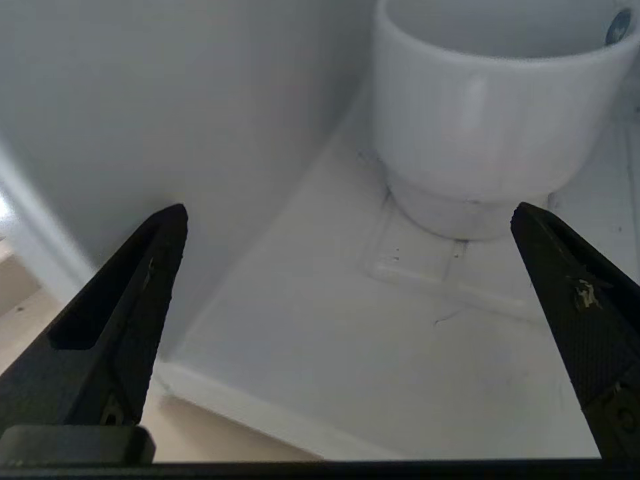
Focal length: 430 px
| farther of pixel (90,160) and the cup @ (487,127) | the cup @ (487,127) |
| pixel (617,150) range from camera | 20 cm |
| camera range to pixel (569,122) | 13 cm |
| deeper of pixel (553,75) and pixel (602,355) | pixel (553,75) |
| pixel (595,173) depth (from camera) | 19 cm |
| pixel (511,416) camera depth | 13 cm |
